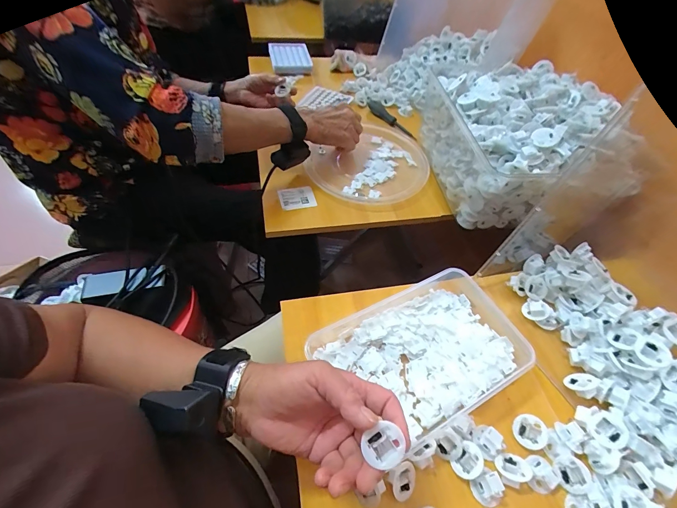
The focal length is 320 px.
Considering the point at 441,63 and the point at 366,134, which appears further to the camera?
the point at 441,63

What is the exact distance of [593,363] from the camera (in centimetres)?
38.3

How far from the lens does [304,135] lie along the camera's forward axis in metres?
0.51

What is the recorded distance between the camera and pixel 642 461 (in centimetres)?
33.0

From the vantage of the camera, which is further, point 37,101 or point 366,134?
point 366,134

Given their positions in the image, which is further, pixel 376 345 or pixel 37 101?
pixel 37 101

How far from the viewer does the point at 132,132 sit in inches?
14.16

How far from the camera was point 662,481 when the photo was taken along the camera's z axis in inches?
12.24

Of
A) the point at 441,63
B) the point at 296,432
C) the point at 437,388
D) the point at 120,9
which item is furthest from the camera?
the point at 441,63

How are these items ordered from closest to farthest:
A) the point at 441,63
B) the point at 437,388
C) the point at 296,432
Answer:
the point at 296,432, the point at 437,388, the point at 441,63

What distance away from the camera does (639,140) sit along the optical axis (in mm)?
502

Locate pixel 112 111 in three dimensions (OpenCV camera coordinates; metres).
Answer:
(-0.250, -0.157, 0.353)

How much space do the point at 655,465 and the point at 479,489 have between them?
0.605 ft

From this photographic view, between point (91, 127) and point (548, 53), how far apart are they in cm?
86.4

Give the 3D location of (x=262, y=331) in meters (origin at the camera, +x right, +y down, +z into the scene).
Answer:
(-0.123, 0.126, 0.518)

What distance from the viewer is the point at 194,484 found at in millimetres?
246

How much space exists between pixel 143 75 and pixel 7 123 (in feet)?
0.92

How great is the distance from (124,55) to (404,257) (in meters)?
0.79

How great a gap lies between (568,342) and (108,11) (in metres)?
0.79

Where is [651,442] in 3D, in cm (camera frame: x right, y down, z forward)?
(33.1, 19.9, 33.8)

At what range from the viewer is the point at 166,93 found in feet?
1.22

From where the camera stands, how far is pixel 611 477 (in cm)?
32.5

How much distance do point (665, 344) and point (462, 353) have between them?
0.777ft
